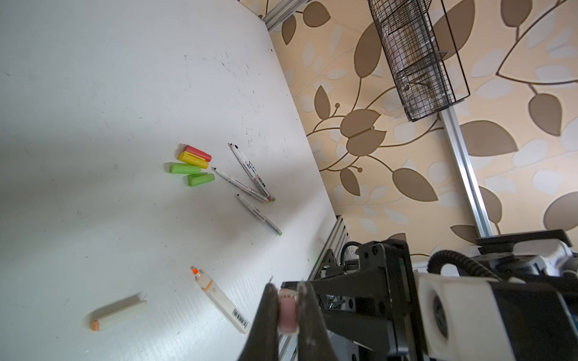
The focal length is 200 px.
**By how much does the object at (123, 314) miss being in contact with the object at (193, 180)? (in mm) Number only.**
134

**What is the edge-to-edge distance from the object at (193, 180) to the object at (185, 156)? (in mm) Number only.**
9

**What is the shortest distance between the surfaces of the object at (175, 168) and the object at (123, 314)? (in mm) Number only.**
137

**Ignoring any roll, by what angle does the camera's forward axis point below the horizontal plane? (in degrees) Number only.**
29

